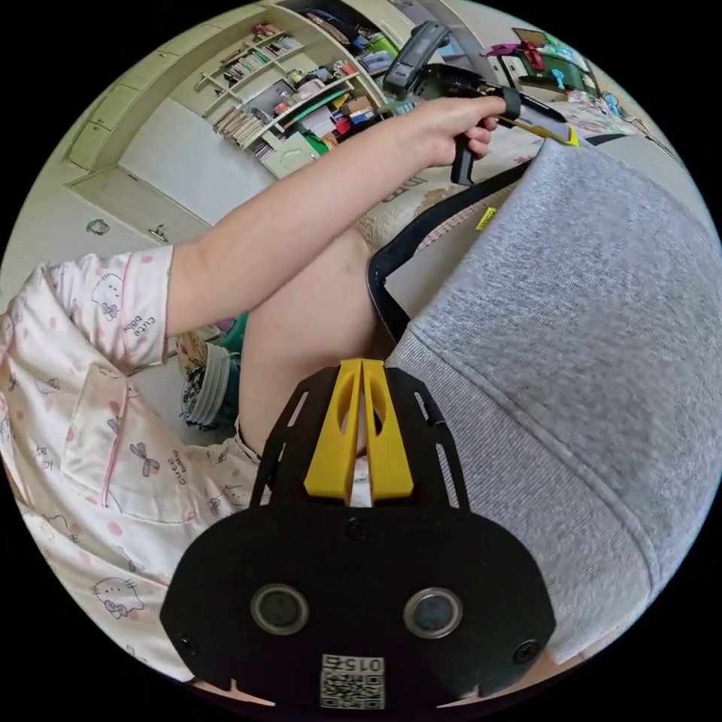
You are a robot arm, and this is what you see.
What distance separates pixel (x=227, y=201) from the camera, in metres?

2.28 m

